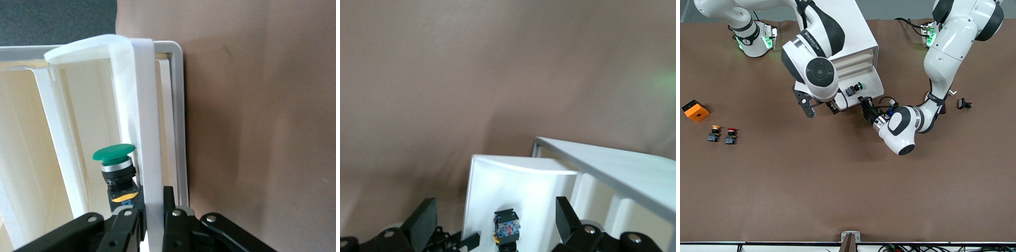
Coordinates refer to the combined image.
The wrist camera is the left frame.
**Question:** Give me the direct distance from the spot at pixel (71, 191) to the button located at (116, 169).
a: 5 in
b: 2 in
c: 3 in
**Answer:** a

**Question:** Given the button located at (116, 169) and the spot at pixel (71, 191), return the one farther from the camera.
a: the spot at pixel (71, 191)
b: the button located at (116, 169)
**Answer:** a

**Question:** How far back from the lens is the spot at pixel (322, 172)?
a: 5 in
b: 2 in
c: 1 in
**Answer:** a

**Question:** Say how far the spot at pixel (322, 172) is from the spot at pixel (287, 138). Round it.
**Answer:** 1 in.

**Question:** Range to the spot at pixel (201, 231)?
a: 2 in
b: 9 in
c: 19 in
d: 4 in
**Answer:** d

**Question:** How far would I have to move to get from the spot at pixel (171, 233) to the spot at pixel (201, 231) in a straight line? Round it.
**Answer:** 1 in.

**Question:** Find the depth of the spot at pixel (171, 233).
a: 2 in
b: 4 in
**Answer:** b

